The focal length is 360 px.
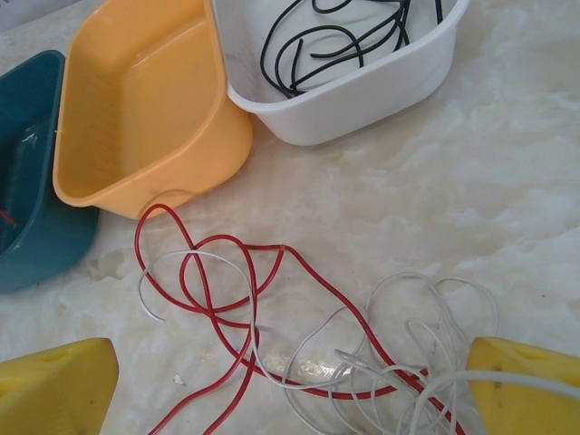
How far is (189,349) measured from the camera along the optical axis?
0.251 metres

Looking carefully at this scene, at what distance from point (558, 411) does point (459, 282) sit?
14.5cm

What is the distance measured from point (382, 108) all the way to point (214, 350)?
0.200 m

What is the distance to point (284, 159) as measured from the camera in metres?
0.281

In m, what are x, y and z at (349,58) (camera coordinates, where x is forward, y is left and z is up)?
(0.272, -0.045, 0.125)

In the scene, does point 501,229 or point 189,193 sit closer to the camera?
point 501,229

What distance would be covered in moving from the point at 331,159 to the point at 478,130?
100 millimetres

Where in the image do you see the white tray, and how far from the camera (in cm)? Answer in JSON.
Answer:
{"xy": [362, 100], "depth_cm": 22.3}

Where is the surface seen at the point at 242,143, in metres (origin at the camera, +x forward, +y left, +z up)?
(0.268, 0.036, 0.058)

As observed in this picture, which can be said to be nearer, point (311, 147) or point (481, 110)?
point (481, 110)

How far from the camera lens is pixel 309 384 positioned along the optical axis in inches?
8.32

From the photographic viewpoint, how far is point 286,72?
1.019 ft

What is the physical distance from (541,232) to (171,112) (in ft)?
1.049

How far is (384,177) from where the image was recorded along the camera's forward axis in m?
0.243

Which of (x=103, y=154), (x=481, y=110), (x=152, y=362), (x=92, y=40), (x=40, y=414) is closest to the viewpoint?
(x=40, y=414)

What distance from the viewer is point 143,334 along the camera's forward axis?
10.64 inches

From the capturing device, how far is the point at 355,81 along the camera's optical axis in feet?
0.668

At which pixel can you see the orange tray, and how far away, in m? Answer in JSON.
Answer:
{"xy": [136, 100], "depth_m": 0.380}

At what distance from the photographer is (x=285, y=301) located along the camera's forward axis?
237mm
